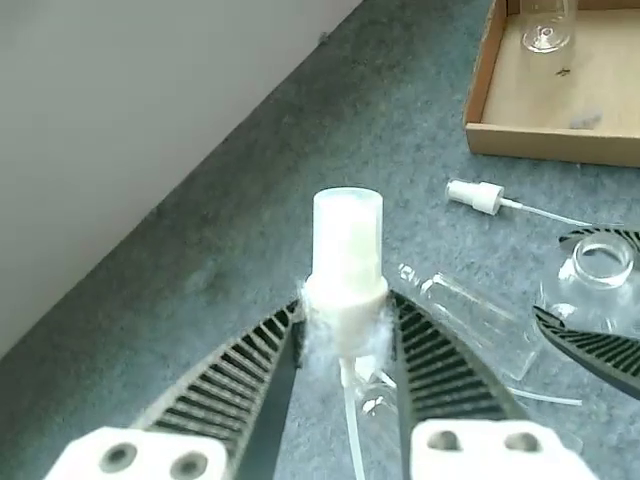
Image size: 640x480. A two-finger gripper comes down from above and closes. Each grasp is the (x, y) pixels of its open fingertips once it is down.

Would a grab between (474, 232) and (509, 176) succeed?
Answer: Yes

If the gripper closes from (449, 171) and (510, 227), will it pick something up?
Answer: Yes

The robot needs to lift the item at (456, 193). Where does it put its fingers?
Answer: [[481, 227], [507, 183]]

